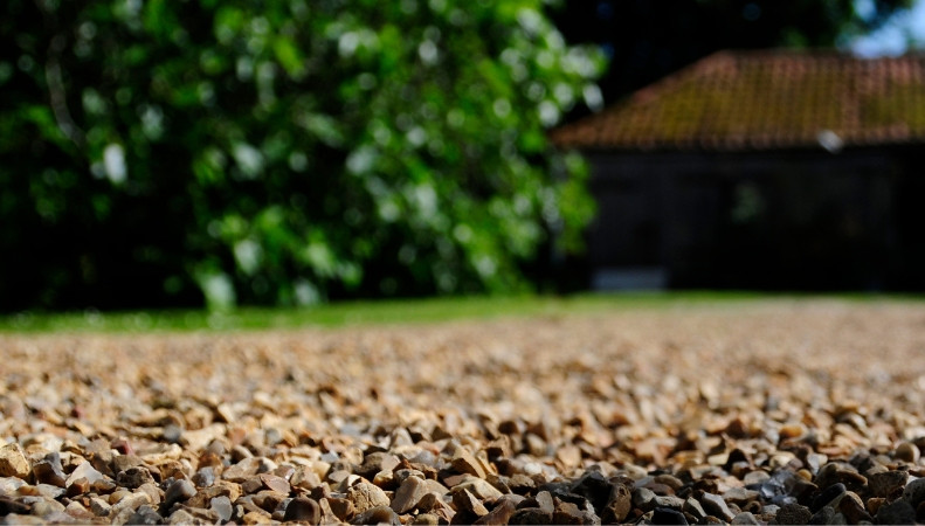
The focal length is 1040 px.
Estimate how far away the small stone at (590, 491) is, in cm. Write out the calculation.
Edge pixels: (575, 481), (607, 502)
Physical span ≈ 8.7 cm
Span in pixels = sqrt((607 - 575)^2 + (502 - 481)^2) = 38 px
Depth = focal length * physical span / span in pixels = 1040 * 8.7 / 38 = 238.1 cm
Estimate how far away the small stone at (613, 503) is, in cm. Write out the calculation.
Edge pixels: (623, 484), (607, 524)
Physical span ≈ 9.3 cm
Span in pixels = sqrt((623 - 607)^2 + (524 - 484)^2) = 43 px
Depth = focal length * physical span / span in pixels = 1040 * 9.3 / 43 = 224.9 cm
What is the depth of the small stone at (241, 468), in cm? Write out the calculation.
Edge pixels: (222, 478), (260, 459)
Physical span ≈ 10.3 cm
Span in pixels = sqrt((260 - 222)^2 + (478 - 459)^2) = 42 px
Depth = focal length * physical span / span in pixels = 1040 * 10.3 / 42 = 255.0 cm
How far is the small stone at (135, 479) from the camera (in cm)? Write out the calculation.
Edge pixels: (117, 483), (150, 472)
Physical span ≈ 8.1 cm
Span in pixels = sqrt((150 - 117)^2 + (483 - 472)^2) = 35 px
Depth = focal length * physical span / span in pixels = 1040 * 8.1 / 35 = 240.7 cm
